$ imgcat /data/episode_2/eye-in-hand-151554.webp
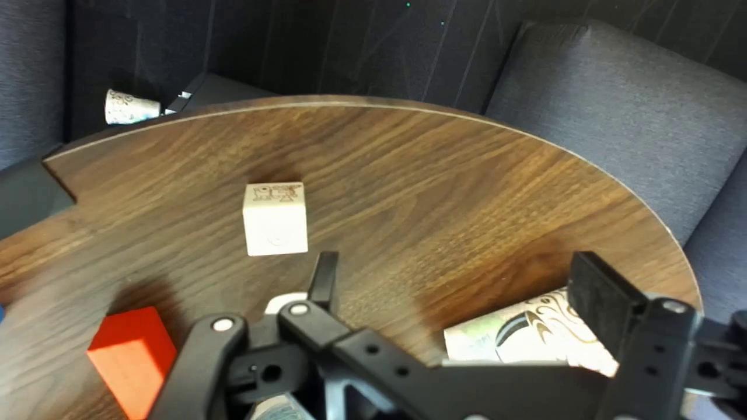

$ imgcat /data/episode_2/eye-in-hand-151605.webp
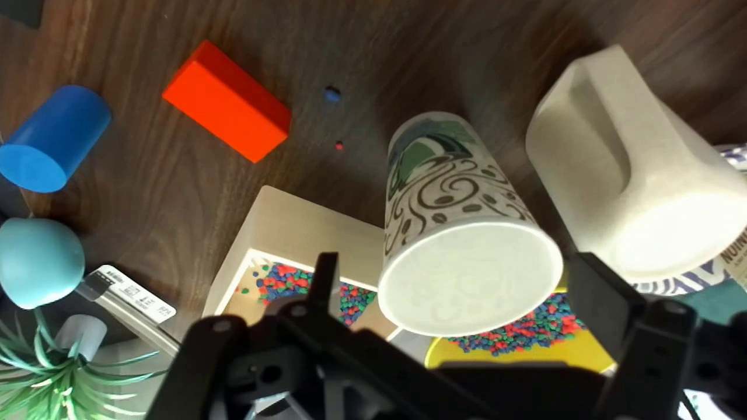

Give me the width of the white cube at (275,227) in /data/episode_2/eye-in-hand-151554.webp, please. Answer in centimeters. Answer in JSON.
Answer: {"estimate_cm": 3.1}
